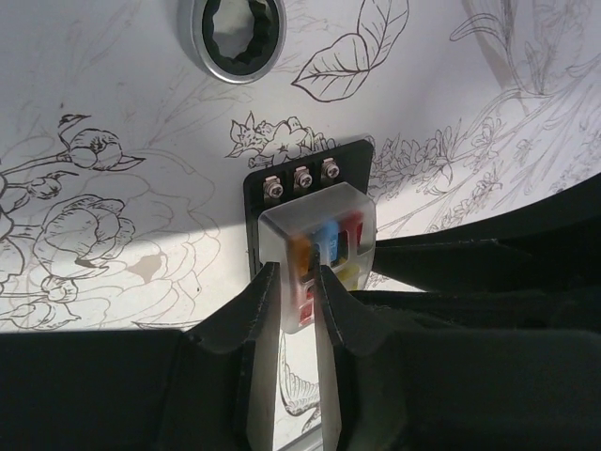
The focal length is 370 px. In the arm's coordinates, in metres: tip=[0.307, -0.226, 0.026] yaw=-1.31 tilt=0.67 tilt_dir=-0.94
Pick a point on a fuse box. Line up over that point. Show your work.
Fuse box: pixel (331, 221)
Spot straight below the gripper: (264, 249)
Gap right in the picture ≈ 0.024 m
Gap up in the picture ≈ 0.013 m
Picture right, in the arm's axes = (cos(yaw), sin(yaw)) = (cos(-1.31), sin(-1.31)) = (0.258, -0.966)
Picture up, in the arm's axes = (-sin(yaw), cos(yaw)) = (0.966, 0.258)
Move = gap right · picture right + gap up · picture up = 0.024 · (0.258, -0.966) + 0.013 · (0.966, 0.258) = (0.019, -0.020) m
Target = tip + move = (0.307, -0.226) + (0.019, -0.020) = (0.326, -0.246) m
Length of the move = √(0.019² + (-0.020)²) = 0.028 m
Lined up before moving (within 0.02 m)? 0.028 ≥ 0.02, so no
